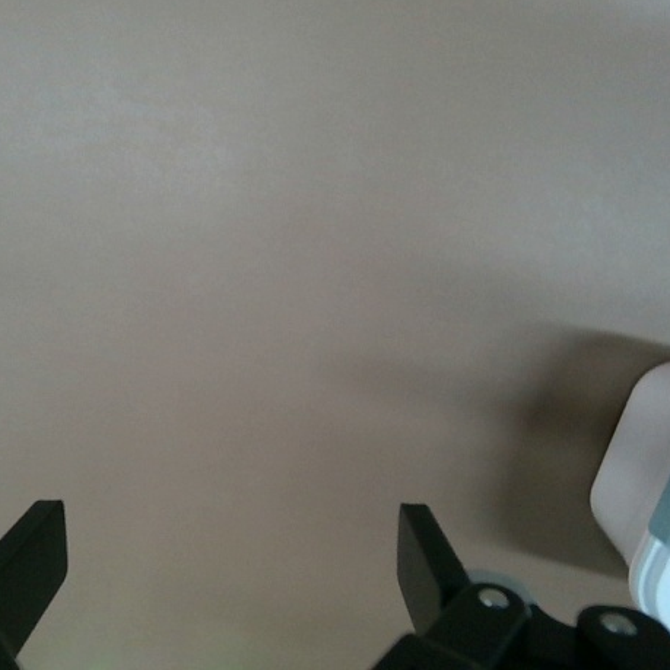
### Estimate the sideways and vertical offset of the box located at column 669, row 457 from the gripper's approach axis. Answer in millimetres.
The gripper should go 333 millimetres right and 69 millimetres down.

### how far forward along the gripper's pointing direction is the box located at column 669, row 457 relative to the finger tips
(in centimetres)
About 28.4 centimetres along the axis.

